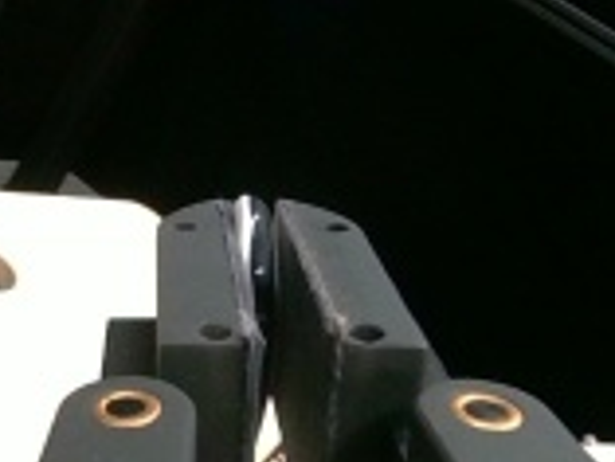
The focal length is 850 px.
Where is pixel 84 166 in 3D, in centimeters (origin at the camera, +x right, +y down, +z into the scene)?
(-51.9, -15.0, 192.2)

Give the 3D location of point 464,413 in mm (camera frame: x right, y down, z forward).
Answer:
(13, 15, 73)

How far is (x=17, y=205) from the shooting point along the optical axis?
614 mm

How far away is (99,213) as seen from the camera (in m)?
0.690

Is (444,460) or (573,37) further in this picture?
(573,37)

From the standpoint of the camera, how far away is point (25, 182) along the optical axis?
1812 millimetres

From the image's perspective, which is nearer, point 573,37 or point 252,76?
point 573,37

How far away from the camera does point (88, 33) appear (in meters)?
1.703

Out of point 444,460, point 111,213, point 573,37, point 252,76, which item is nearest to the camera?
point 444,460

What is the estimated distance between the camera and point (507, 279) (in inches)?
57.09

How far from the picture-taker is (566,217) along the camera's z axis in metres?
1.404

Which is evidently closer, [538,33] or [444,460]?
[444,460]

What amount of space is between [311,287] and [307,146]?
1555 millimetres

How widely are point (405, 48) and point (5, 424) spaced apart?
4.070ft

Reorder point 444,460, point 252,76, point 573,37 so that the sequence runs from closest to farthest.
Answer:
point 444,460, point 573,37, point 252,76

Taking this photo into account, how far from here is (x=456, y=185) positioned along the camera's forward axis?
149.4 cm

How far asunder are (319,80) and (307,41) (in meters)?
0.082

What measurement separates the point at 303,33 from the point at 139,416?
162.0 centimetres

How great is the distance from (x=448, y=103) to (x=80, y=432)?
147.3 cm

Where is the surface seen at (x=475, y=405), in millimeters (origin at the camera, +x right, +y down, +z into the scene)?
(14, 15, 75)

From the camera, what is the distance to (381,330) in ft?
0.267

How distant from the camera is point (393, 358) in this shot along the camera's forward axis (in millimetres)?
78

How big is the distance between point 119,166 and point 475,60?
31.99 inches
